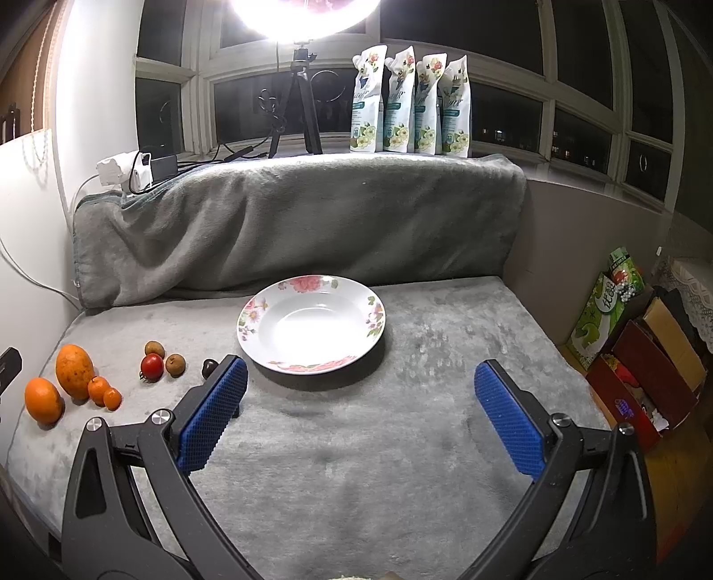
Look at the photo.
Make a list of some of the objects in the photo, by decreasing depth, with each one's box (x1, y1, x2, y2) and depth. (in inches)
white detergent pouch: [383, 47, 415, 153], 18.5 in
white detergent pouch: [439, 56, 471, 157], 17.5 in
white detergent pouch: [350, 45, 387, 153], 17.1 in
white detergent pouch: [414, 54, 447, 155], 16.7 in
white floral plate: [237, 275, 386, 375], 13.7 in
black tripod: [268, 46, 323, 158], 13.7 in
brown kiwi: [144, 341, 165, 359], 10.9 in
dark round fruit: [201, 359, 219, 379], 10.5 in
brown kiwi: [165, 354, 186, 378], 10.4 in
red tomato: [139, 353, 164, 381], 9.9 in

